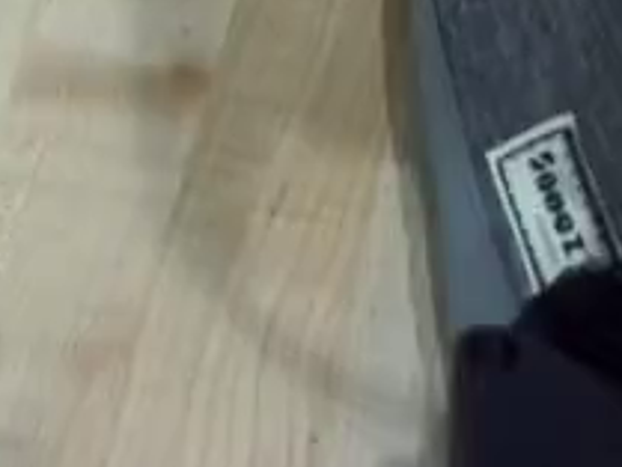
The estimated depth of the spot at pixel 477,388 from the camera is one hundred forty-seven millimetres.
Looking through the camera, the spot at pixel 468,290 is about two hundred twenty-five millimetres away.
Seen from the camera, the spot at pixel 203,81 lies further off than the spot at pixel 605,334 by about one hundred sixteen millimetres.
